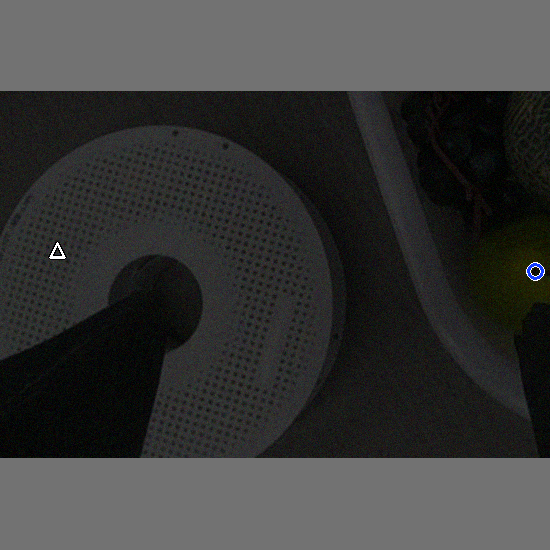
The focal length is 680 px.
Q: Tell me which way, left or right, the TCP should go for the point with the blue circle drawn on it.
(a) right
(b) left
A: a
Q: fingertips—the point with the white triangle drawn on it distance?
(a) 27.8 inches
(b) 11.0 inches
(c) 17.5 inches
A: b
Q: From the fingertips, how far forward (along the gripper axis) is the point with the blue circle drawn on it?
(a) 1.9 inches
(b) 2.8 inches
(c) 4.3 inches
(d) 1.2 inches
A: c
